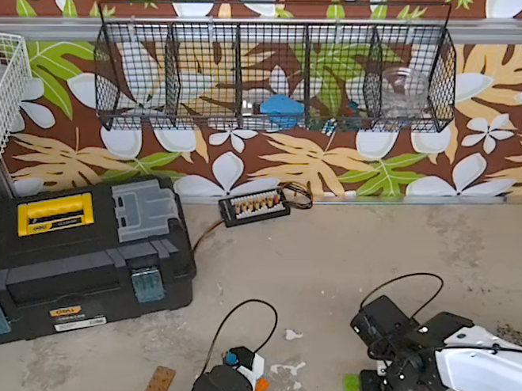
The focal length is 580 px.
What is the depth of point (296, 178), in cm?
123.0
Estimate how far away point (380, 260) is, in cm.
113.2
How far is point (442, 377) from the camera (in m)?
0.64
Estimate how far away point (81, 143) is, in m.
1.16
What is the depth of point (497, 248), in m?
1.16
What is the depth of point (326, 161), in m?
1.20
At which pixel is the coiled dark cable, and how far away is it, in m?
(310, 203), 1.231 m
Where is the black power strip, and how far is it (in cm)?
(237, 210), 120.1 cm
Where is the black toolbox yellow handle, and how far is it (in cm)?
(34, 260), 90.9 cm
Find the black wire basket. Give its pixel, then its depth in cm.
(268, 65), 98.5 cm
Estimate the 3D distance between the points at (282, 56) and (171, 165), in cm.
35.2
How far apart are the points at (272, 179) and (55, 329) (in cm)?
53.6
